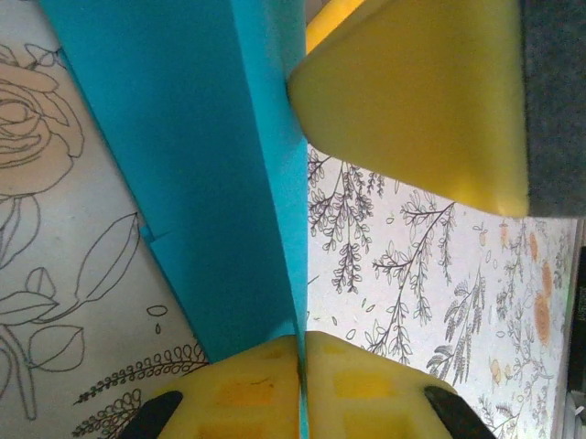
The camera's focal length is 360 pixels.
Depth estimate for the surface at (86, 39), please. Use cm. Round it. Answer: Approximately 7 cm.
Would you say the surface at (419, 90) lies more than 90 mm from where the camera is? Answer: No.
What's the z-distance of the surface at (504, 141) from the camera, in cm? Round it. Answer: Approximately 4 cm.
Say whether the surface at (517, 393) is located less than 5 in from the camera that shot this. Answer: No.
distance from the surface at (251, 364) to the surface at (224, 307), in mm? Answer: Approximately 15 mm.
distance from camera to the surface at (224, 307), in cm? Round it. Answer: Approximately 8 cm.
